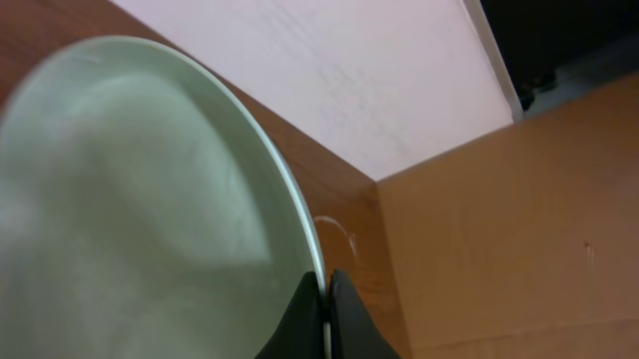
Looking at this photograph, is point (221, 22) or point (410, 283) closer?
point (221, 22)

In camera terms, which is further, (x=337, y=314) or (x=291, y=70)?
(x=291, y=70)

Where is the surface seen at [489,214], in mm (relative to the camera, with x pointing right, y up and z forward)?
(362, -77, 675)

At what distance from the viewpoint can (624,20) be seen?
57.5cm

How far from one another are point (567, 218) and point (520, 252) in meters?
0.10

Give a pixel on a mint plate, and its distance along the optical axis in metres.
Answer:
(141, 200), 0.127 metres

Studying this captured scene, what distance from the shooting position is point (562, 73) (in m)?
0.66

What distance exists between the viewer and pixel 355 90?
0.61m

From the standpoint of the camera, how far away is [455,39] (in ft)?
1.76

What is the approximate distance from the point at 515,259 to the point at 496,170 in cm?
19.3

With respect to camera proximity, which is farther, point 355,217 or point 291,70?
point 355,217

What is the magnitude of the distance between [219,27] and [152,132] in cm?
41.6

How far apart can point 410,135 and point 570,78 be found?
342 millimetres

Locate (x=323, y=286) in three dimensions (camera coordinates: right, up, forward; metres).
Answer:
(0.002, -0.029, 0.085)

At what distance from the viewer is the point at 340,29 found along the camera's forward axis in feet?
1.64

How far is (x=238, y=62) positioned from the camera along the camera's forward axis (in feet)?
1.74

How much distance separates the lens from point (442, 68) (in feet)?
1.92

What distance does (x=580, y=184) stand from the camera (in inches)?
23.36
